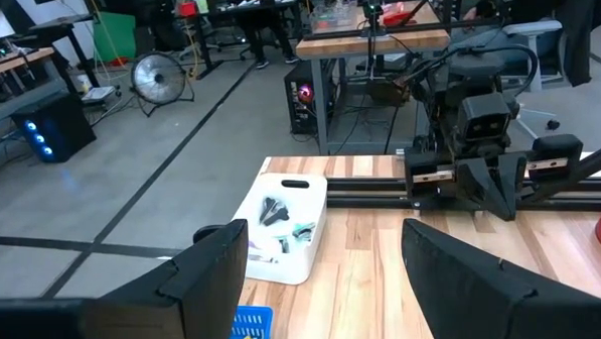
<question>From the camera's point of view, is point (322, 159) or point (352, 48) farther away? Return JSON.</question>
<answer>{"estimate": "point (352, 48)"}</answer>
<question>please estimate depth for point (229, 248)
I need it in cm. Return JSON.</question>
<answer>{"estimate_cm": 8}</answer>
<question>Out of point (61, 180) and point (456, 40), which one is the farther away? Return JSON.</question>
<answer>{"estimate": "point (61, 180)"}</answer>
<question>Is it the case that point (134, 161) is closer to the camera than point (408, 212)? Return JSON.</question>
<answer>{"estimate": false}</answer>
